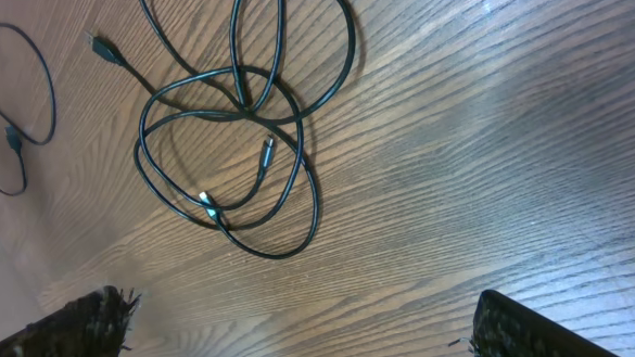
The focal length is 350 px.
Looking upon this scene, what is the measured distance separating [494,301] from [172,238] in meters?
0.40

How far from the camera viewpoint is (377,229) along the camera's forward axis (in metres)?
0.28

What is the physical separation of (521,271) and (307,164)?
0.17m

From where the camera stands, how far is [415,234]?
26.9 cm

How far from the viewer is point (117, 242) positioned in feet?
1.62

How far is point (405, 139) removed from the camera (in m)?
0.25

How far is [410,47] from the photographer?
0.23m

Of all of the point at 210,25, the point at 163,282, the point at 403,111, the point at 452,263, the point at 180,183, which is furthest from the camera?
the point at 163,282

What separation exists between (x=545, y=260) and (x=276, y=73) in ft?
0.76

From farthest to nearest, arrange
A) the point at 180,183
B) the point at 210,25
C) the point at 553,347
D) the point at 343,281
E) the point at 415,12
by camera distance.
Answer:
1. the point at 180,183
2. the point at 343,281
3. the point at 210,25
4. the point at 415,12
5. the point at 553,347

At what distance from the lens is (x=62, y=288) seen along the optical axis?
2.177 ft

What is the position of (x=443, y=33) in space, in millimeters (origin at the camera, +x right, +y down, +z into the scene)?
(76, -88, 214)

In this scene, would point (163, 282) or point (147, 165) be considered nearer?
point (147, 165)

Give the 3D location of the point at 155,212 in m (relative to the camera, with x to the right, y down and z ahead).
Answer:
(-0.197, 0.041, 0.422)

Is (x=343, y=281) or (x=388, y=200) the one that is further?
(x=343, y=281)

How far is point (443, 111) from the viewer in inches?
9.03

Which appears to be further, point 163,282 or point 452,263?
point 163,282

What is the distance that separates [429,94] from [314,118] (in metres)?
0.09

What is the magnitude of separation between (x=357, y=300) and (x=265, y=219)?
112 millimetres

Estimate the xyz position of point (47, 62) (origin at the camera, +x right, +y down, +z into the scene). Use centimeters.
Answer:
(-33.8, -14.5, 42.4)

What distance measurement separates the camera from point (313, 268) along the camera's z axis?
0.33 meters

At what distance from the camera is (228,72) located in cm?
29.7

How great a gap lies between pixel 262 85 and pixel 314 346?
269 millimetres
